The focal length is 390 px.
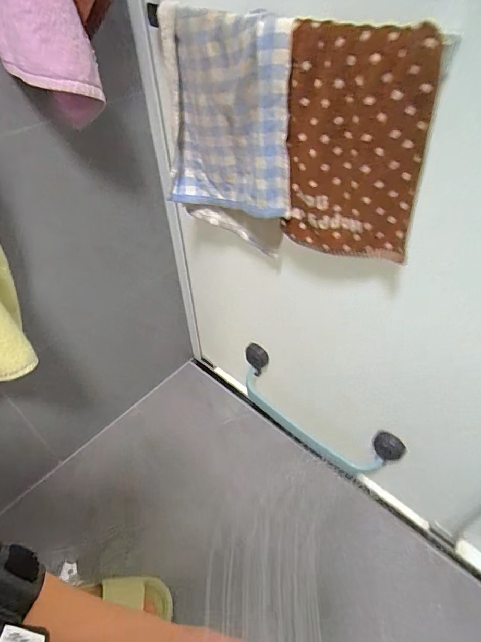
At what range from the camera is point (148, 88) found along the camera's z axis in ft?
2.250

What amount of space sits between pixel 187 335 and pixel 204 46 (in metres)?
0.800

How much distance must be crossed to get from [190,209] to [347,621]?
0.877m

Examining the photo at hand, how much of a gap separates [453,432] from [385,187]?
0.580 m

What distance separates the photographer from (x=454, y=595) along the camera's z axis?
790 millimetres

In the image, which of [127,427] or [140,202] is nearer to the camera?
[140,202]

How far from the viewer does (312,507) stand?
0.924m

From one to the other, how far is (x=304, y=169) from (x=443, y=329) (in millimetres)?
442

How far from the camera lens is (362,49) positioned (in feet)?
1.327

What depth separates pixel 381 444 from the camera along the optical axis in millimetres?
782

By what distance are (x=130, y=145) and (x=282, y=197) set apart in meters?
0.419

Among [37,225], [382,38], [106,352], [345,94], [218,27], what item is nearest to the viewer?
[382,38]

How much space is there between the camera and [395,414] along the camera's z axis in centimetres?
86.0

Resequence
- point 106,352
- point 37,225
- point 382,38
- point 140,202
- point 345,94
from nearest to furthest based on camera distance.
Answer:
point 382,38 < point 345,94 < point 37,225 < point 140,202 < point 106,352

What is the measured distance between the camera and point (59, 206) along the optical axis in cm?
75.0

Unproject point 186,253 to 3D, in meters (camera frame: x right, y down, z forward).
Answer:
(-0.137, -0.170, 0.996)

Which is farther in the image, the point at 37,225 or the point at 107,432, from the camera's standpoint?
the point at 107,432

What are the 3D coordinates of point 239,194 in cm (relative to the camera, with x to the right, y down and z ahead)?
(-0.1, -21.0, 65.5)

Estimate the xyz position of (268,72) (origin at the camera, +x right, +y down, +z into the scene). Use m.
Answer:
(0.034, -0.297, 0.470)

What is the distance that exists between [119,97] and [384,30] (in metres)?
0.513

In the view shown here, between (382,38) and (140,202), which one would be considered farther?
(140,202)

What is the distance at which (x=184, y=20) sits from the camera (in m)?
0.520

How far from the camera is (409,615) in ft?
2.563
